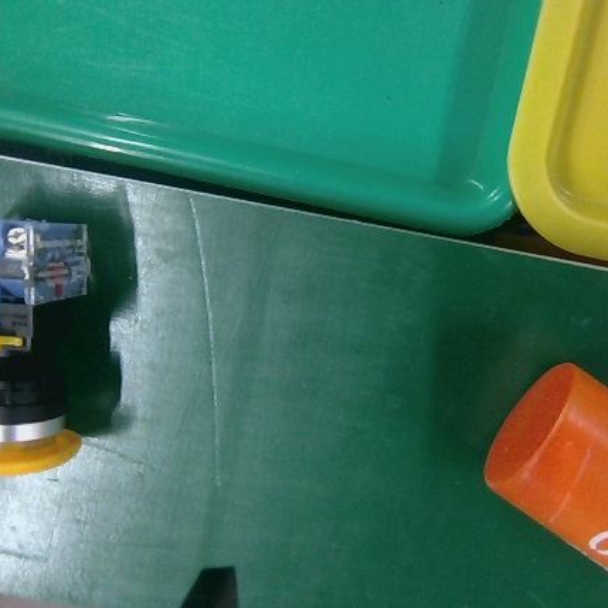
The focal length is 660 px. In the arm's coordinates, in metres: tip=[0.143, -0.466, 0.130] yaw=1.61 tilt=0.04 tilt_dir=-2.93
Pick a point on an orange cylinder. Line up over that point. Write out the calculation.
Orange cylinder: pixel (577, 457)
Spot straight below the gripper: (420, 496)
Gap right in the picture ~ 0.043 m
Gap up in the picture ~ 0.022 m
Picture right, in the arm's axes = (cos(yaw), sin(yaw)) = (cos(1.61), sin(1.61)) = (-0.039, 0.999)
Picture up, in the arm's axes = (-sin(yaw), cos(yaw)) = (-0.999, -0.039)
Move = gap right * picture right + gap up * picture up = 0.043 * (-0.039, 0.999) + 0.022 * (-0.999, -0.039) = (-0.024, 0.042) m
Goal = tip + move = (0.143, -0.466) + (-0.024, 0.042) = (0.119, -0.424) m
Length of the move = sqrt((-0.024)**2 + 0.042**2) = 0.048 m
Lined up before the move (within 0.02 m)? 0.048 >= 0.02, so no
